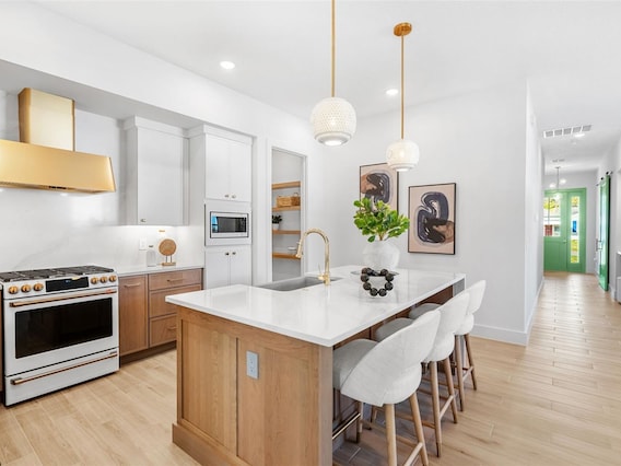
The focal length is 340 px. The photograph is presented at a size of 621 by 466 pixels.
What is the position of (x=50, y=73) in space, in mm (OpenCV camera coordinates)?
(-1954, -1198, 2600)

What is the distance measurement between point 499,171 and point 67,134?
4356mm

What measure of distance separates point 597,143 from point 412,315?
634cm

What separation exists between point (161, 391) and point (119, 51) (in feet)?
9.44

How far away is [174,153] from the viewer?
3869 mm

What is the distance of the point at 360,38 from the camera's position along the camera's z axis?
294cm

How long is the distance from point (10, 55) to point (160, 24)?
105 cm

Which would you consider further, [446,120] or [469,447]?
[446,120]

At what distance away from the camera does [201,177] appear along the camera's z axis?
3840 mm

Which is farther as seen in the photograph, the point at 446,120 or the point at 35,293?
the point at 446,120

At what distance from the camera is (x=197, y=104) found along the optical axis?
3615 millimetres

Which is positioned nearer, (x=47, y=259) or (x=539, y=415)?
(x=539, y=415)

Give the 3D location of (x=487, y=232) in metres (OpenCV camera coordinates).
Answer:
(2.07, -0.01, 4.00)

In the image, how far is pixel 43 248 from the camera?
3146 millimetres

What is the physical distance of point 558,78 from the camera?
3641mm

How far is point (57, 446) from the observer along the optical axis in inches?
81.0

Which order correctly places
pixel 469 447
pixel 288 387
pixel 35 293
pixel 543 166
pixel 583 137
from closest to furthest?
1. pixel 288 387
2. pixel 469 447
3. pixel 35 293
4. pixel 583 137
5. pixel 543 166

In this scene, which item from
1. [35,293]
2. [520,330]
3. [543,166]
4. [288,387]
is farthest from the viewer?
[543,166]

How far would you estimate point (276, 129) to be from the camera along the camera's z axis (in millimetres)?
4587

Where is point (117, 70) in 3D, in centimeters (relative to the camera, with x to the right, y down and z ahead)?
(-166, -140, 297)

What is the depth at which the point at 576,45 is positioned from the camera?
2.98 metres

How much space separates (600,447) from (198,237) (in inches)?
145

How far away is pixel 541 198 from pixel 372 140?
4.74 metres
